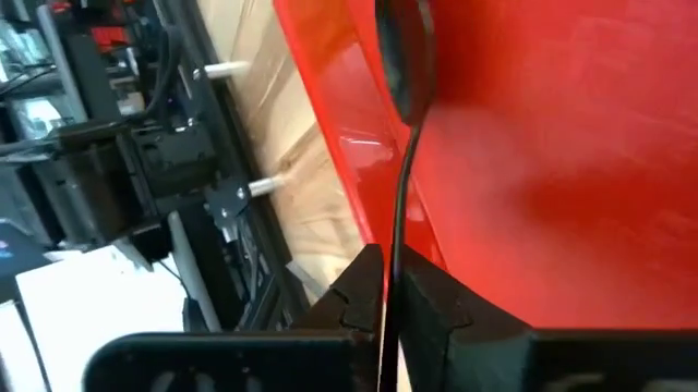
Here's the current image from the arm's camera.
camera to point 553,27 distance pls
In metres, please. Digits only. 0.08
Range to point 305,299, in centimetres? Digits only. 31
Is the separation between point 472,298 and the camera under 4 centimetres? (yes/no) no
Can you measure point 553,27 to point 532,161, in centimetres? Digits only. 3
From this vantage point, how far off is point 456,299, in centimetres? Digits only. 7
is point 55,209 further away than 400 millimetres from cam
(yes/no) no
